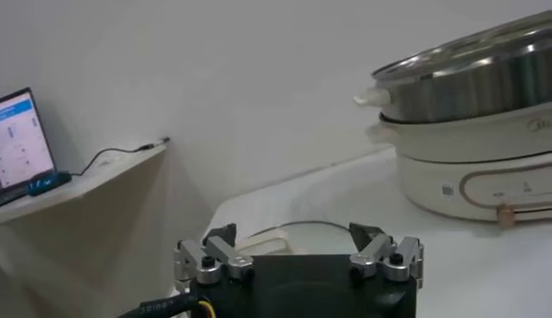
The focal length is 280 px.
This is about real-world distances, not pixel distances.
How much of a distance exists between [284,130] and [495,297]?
0.570 metres

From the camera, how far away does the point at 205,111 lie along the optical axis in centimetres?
76.3

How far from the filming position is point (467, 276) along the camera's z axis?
30.4 cm

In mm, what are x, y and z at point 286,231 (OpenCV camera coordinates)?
(15, 128, 525)

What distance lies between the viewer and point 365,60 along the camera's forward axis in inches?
27.57

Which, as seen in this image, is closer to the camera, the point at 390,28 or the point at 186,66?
the point at 390,28

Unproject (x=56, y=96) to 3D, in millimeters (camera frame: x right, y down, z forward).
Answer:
(-621, -182, 783)

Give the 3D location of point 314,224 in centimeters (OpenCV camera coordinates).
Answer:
(6.5, 11.3, 51.5)

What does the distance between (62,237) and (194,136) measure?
1.878ft

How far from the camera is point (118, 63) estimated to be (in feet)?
2.443

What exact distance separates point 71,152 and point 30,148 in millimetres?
91

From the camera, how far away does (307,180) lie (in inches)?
29.01

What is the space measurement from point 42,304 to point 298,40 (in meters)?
1.226

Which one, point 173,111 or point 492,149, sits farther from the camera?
point 173,111

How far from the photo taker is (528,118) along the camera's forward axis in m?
0.295

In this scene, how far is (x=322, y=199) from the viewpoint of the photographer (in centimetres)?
60.3

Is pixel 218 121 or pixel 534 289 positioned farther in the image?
pixel 218 121

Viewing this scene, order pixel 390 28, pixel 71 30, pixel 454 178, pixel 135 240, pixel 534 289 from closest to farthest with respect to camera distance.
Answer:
pixel 534 289 → pixel 454 178 → pixel 390 28 → pixel 71 30 → pixel 135 240

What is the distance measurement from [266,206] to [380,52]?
0.468 m

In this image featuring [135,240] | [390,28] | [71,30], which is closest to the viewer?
[390,28]

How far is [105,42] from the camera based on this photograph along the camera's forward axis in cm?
73.2

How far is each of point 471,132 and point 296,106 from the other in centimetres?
46.6

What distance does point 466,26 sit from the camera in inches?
26.21
